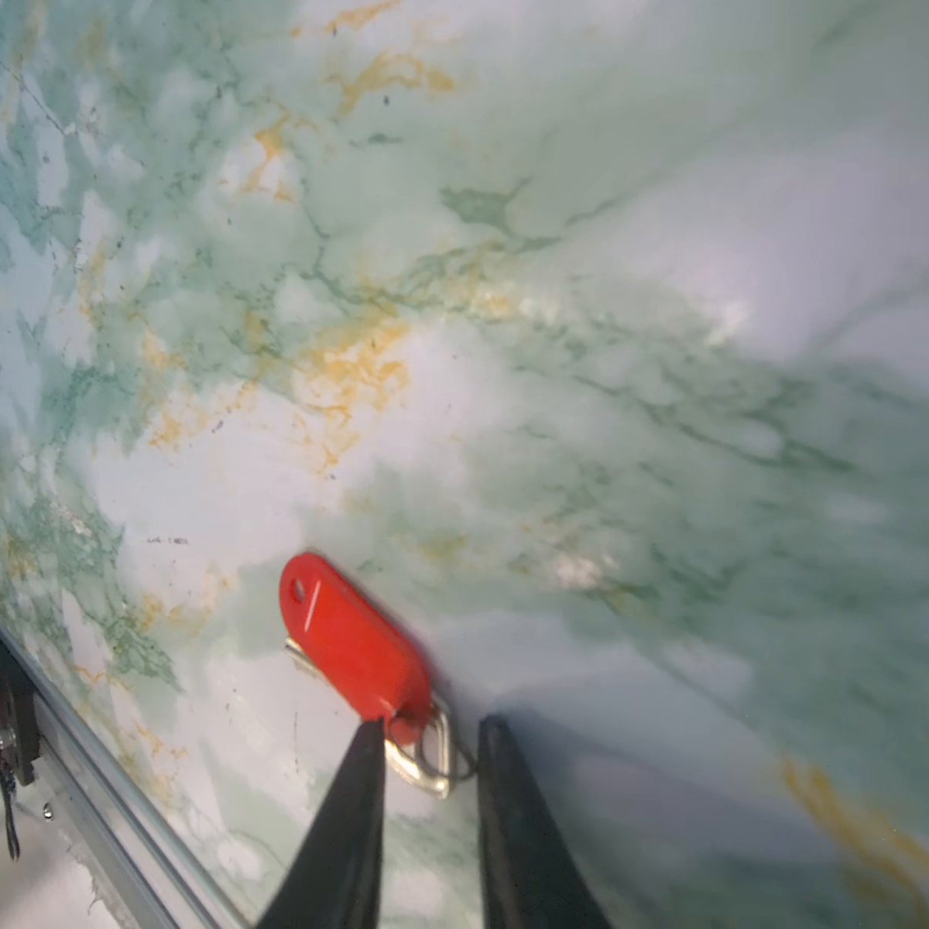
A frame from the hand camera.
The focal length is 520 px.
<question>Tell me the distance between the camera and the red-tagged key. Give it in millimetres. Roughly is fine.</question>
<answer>109 millimetres</answer>
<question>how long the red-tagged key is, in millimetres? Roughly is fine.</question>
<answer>47 millimetres</answer>
